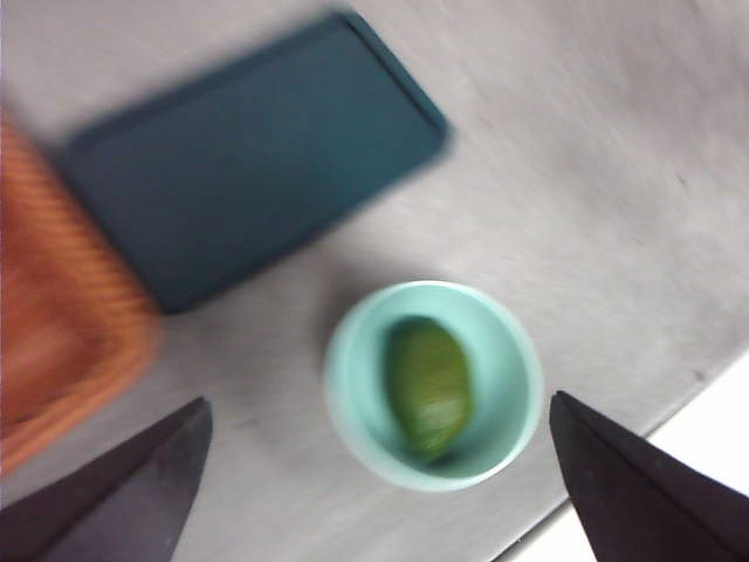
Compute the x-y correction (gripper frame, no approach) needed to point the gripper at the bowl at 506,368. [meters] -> Right by 0.075 m / down by 0.095 m.
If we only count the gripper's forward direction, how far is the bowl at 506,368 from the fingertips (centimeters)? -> 18.6 cm.
